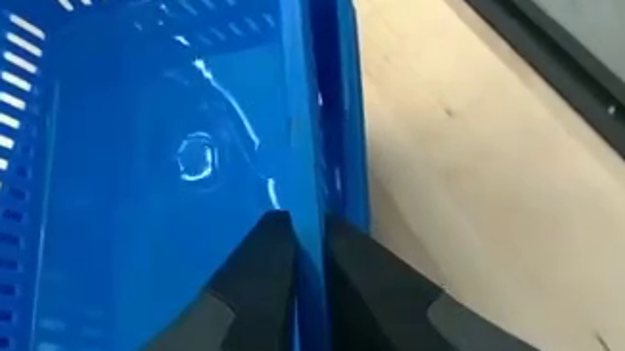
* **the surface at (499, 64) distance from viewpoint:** 9.6 inches.
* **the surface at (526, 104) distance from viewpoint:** 9.2 inches.
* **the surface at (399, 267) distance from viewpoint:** 3.3 inches.
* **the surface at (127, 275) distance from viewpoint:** 6.6 inches.
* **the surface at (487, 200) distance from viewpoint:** 8.6 inches.
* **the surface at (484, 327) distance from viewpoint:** 2.7 inches.
